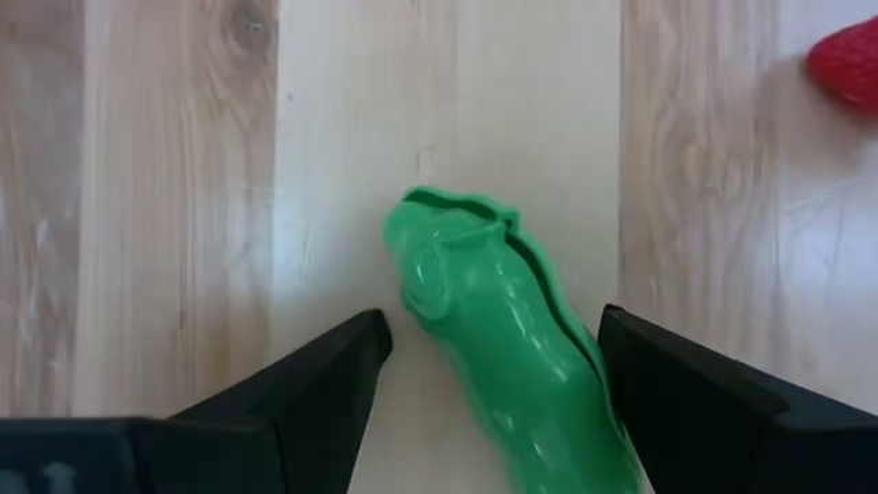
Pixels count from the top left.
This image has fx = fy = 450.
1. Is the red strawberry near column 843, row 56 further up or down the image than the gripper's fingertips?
up
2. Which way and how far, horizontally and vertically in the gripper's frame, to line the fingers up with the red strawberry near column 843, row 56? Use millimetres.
84 mm right, 63 mm up
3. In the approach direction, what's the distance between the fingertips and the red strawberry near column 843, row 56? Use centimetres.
1.7 cm
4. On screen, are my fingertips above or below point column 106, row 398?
above
